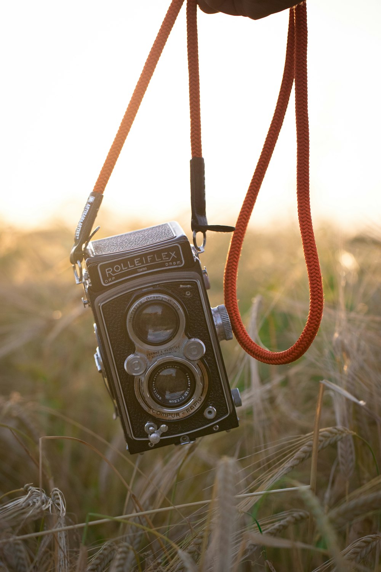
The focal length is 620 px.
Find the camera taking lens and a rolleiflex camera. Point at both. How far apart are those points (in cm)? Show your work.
Camera taking lens: pixel (172, 384), depth ≈ 42.1 cm
Rolleiflex camera: pixel (159, 336), depth ≈ 41.6 cm
Gap across the image ≈ 3.4 cm
Depth gap = 42.1 − 41.6 = 0.5 cm
Total distance = √(gap across the image² + depth gap²) = √(3.4² + 0.5²) = 3.4 cm
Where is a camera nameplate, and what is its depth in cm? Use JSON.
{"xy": [140, 264], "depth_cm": 41.1}
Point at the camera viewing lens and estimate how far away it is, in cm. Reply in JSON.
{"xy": [156, 322], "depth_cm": 41.3}
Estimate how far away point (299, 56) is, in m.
0.410
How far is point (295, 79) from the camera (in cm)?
41.2
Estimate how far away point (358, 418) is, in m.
0.518
